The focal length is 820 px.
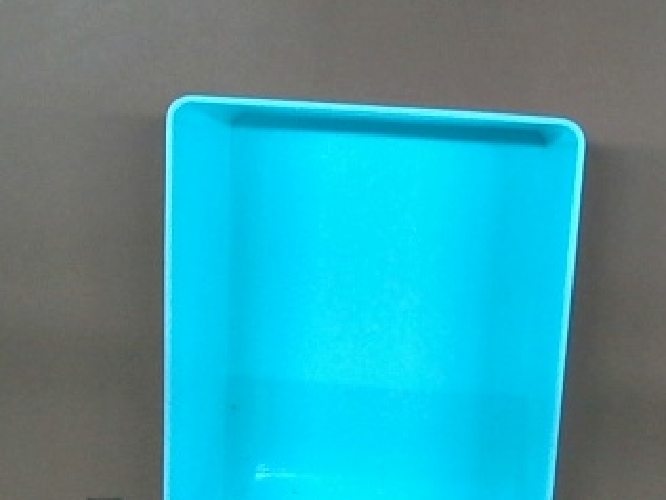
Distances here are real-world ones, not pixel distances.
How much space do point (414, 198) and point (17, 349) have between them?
0.316 metres

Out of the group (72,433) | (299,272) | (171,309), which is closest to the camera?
(171,309)

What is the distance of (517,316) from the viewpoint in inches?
22.20

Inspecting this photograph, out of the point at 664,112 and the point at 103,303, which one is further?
the point at 103,303

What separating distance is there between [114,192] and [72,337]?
0.114m

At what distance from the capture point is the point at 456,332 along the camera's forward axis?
0.573 meters

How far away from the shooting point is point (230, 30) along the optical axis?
0.565 meters

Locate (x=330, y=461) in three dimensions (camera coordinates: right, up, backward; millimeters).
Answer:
(0, -155, -604)

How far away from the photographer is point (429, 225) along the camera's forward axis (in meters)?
0.563

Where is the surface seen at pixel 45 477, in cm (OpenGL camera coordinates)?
(-21.6, -17.2, -64.7)

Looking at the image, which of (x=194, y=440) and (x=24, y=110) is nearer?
(x=194, y=440)

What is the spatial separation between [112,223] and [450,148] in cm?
24.8

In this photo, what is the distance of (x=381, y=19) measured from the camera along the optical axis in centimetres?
54.8

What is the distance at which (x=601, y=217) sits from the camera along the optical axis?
547 millimetres

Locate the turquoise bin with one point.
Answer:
(188, 351)

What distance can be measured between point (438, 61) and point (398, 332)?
0.191 m

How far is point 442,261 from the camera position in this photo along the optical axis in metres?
0.566

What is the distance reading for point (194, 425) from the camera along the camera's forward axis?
54.6 centimetres
